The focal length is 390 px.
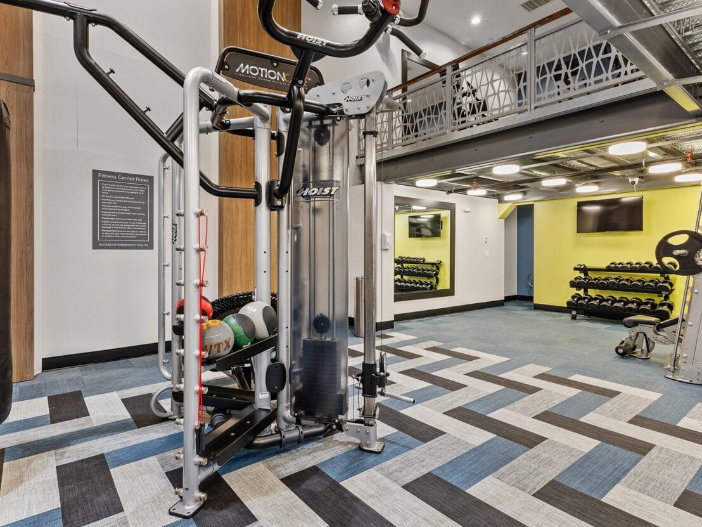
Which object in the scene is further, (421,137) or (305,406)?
(421,137)

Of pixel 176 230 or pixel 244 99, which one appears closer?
pixel 244 99

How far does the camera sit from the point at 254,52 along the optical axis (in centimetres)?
217

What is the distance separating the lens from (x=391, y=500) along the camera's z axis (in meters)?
1.93

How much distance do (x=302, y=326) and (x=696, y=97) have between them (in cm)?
400

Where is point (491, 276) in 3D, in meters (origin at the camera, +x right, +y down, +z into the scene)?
(3.18, 0.28, 8.83)

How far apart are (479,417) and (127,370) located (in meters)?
3.48

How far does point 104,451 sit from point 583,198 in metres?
8.83

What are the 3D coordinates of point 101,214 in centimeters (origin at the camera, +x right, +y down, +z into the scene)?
(-275, -54, 428)

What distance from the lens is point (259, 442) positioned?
7.59 ft

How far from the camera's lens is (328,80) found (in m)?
7.00

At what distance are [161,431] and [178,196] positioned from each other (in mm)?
1622

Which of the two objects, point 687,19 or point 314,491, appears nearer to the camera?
point 314,491

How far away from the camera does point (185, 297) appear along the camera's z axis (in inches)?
68.8

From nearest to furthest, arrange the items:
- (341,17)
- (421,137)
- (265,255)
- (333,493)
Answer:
(333,493), (265,255), (421,137), (341,17)

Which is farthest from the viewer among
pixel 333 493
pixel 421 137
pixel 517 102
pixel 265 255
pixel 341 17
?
pixel 341 17

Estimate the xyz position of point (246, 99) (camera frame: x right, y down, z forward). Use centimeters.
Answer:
(-57, -89, 209)

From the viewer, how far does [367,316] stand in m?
2.39

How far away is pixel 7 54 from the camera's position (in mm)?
3547

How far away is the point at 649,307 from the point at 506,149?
4.21 m

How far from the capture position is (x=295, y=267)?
8.38 feet

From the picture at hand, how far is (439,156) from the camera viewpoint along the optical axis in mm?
5753

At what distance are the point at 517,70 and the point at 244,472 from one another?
33.8 feet
